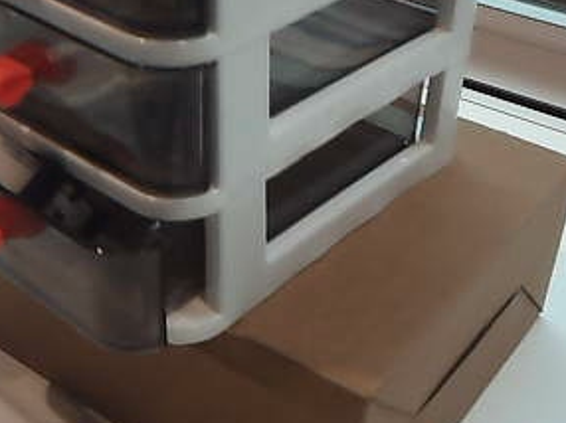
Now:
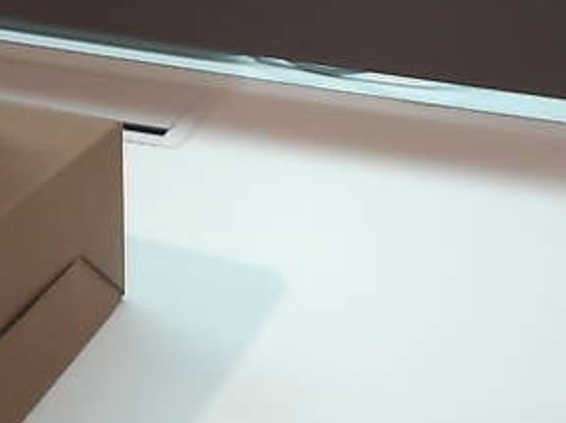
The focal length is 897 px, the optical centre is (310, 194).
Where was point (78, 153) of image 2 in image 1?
[542, 197]
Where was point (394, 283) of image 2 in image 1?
out of view
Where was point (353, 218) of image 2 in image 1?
out of view
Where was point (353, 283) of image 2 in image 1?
out of view
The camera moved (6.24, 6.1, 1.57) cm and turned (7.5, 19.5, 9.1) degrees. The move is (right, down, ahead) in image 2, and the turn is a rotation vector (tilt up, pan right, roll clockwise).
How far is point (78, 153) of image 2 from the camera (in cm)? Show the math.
Same point in image 1: (542, 197)
Lens distortion: small
Corrected for the turn = (542, 197) rotated by (-7.5, -19.5, -9.1) degrees = (240, 302)
Shift in x = 240 - 78 = 162 px
Pixels from centre = 240 - 310 = -70 px
Depth = (focal length * move right - pixels from centre * move ahead) / shift = (897 * 6.24 - (-70) * 1.57) / 162 = (5597.28 - (-109.9)) / 162 = 5707.18 / 162 = 35.2 cm
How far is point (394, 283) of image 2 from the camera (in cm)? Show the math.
Same point in image 1: out of view, so can't triangulate
Estimated depth ~ 45.9 cm
